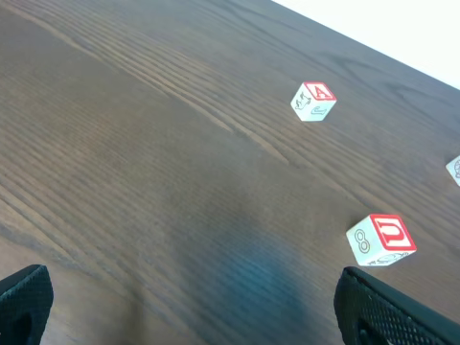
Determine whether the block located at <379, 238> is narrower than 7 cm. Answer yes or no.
yes
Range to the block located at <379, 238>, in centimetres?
23.1 cm
